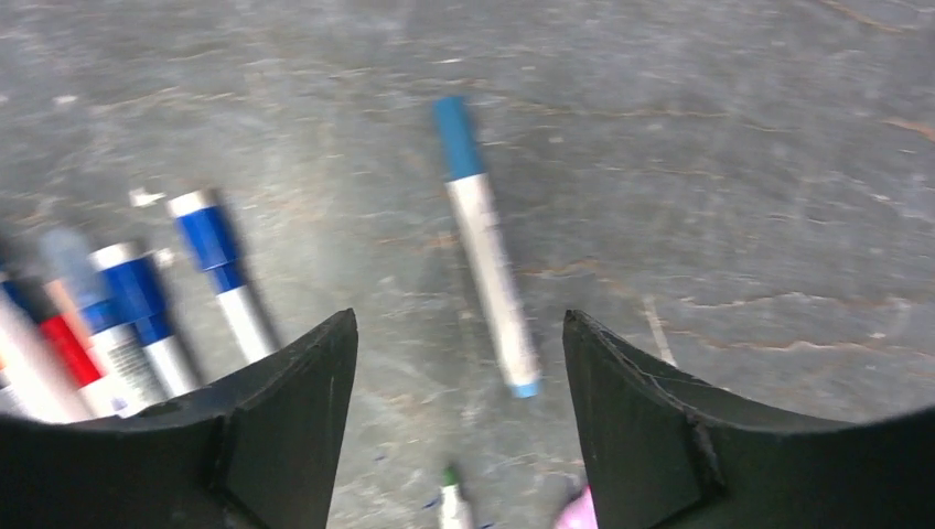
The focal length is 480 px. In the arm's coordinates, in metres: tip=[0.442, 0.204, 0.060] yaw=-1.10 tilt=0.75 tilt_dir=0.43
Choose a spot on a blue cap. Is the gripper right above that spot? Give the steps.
Blue cap: pixel (452, 120)
Going straight down, the gripper lands at: (457, 290)
Gap right in the picture ≈ -0.002 m
Gap up in the picture ≈ 0.067 m
Picture right, in the arm's axes = (cos(yaw), sin(yaw)) = (cos(-1.10), sin(-1.10)) = (0.454, -0.891)
Picture up, in the arm's axes = (-sin(yaw), cos(yaw)) = (0.891, 0.454)
Move = gap right * picture right + gap up * picture up = -0.002 * (0.454, -0.891) + 0.067 * (0.891, 0.454) = (0.059, 0.032) m
Goal = tip + move = (0.442, 0.204) + (0.059, 0.032) = (0.501, 0.236) m
Distance to move = sqrt(0.059^2 + 0.032^2) = 0.067 m
Lined up (within 0.02 m)? 0.067 >= 0.02, so no
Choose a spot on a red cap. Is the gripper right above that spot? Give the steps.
Red cap: pixel (56, 330)
Going straight down, the gripper lands at: (457, 290)
Gap right in the picture ≈ -0.162 m
Gap up in the picture ≈ -0.015 m
Picture right, in the arm's axes = (cos(yaw), sin(yaw)) = (cos(-1.10), sin(-1.10)) = (0.454, -0.891)
Picture up, in the arm's axes = (-sin(yaw), cos(yaw)) = (0.891, 0.454)
Move = gap right * picture right + gap up * picture up = -0.162 * (0.454, -0.891) + (-0.015) * (0.891, 0.454) = (-0.087, 0.138) m
Goal = tip + move = (0.442, 0.204) + (-0.087, 0.138) = (0.355, 0.342) m
Distance to move = sqrt((-0.087)^2 + 0.138^2) = 0.163 m
Lined up (within 0.02 m)? 0.163 >= 0.02, so no
